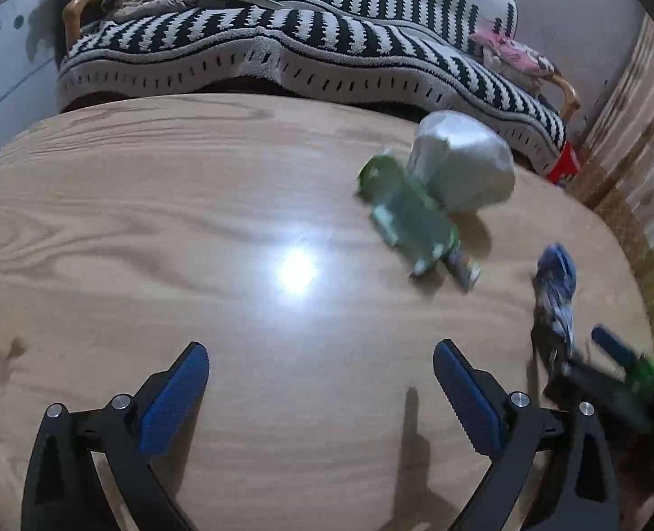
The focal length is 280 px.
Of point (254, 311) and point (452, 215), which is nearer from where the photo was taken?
point (254, 311)

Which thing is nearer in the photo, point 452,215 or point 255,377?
point 255,377

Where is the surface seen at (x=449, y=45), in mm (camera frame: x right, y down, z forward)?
(498, -874, 756)

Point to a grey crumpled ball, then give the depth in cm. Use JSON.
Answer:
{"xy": [461, 163], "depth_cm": 15.5}

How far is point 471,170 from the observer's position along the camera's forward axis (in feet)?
0.51

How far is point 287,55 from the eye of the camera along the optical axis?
1.503 ft

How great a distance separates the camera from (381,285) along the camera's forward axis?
15.3 centimetres

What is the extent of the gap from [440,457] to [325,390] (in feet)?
0.24

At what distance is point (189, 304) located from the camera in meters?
0.12

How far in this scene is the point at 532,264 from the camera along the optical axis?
0.658 ft

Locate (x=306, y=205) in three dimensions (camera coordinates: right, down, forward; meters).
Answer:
(-0.013, -0.038, 0.172)

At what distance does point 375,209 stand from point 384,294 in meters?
0.06

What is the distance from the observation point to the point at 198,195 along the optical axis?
16.0cm

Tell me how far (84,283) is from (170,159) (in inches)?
4.36

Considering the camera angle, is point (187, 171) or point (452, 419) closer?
point (452, 419)

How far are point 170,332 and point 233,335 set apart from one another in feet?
0.10

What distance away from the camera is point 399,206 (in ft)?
0.56

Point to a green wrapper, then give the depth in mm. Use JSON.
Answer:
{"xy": [412, 217], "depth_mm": 165}

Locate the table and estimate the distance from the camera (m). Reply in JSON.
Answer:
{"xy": [138, 244], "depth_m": 0.132}

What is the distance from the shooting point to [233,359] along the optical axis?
115 mm
